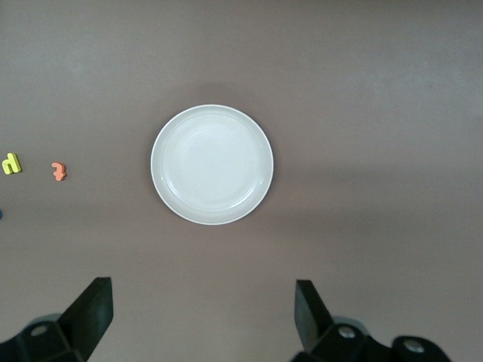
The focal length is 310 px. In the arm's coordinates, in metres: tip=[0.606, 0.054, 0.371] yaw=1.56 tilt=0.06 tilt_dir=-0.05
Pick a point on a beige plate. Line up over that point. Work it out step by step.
Beige plate: pixel (213, 164)
Where the gripper would land: (218, 170)
Gap right in the picture ≈ -0.010 m
Gap up in the picture ≈ 0.011 m
Picture right, in the arm's axes = (cos(yaw), sin(yaw)) = (cos(1.56), sin(1.56)) = (0.011, 1.000)
Picture up, in the arm's axes = (-sin(yaw), cos(yaw)) = (-1.000, 0.011)
Move = gap right × picture right + gap up × picture up = -0.010 × (0.011, 1.000) + 0.011 × (-1.000, 0.011) = (-0.011, -0.010) m
Goal = tip + move = (0.606, 0.054) + (-0.011, -0.010) = (0.595, 0.044) m
Distance to move = √((-0.011)² + (-0.010)²) = 0.015 m
Lined up to begin with (within 0.02 m)? 0.015 < 0.02, so yes
